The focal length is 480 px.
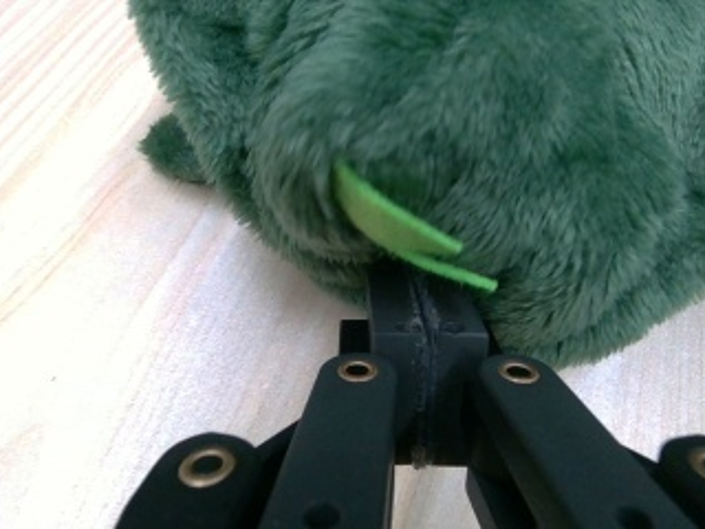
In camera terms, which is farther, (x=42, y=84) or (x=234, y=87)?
(x=42, y=84)

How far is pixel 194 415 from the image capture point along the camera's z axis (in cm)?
11.9

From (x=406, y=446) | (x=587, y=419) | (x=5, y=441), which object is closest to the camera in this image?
(x=587, y=419)

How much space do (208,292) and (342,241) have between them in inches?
2.58

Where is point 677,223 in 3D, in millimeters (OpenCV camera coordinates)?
(69, -9, 99)

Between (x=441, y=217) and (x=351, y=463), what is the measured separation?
0.041m

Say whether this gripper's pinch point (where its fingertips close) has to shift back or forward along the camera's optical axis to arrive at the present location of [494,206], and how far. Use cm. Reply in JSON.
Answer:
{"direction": "back", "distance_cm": 2.5}

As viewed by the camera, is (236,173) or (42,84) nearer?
(236,173)

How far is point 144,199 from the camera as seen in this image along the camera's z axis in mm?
145

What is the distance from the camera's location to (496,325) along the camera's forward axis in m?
0.088

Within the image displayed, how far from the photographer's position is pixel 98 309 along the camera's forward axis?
5.12 inches

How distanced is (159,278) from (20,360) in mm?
39

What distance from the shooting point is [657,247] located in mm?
98

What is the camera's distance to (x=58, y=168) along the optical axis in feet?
0.489

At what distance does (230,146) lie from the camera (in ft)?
0.319

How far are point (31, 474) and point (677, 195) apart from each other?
0.154m

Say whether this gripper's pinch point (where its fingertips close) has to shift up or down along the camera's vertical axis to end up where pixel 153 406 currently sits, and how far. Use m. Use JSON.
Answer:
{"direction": "down", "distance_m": 0.028}

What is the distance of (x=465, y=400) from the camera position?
78 mm

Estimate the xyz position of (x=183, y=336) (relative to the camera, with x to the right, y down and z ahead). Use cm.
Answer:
(-4.4, 1.9, 12.7)

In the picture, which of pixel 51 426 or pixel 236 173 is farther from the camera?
pixel 51 426

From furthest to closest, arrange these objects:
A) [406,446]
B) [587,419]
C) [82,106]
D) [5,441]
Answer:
[82,106] > [5,441] > [406,446] > [587,419]

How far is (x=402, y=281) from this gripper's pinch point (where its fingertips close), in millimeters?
23

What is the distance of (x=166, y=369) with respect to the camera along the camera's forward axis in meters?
0.123

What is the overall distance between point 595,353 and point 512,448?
52 millimetres

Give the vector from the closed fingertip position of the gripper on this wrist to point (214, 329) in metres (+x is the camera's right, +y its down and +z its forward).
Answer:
(-0.049, 0.010, 0.015)

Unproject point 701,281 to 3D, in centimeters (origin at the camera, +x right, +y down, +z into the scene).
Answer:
(7.8, 0.4, 10.3)
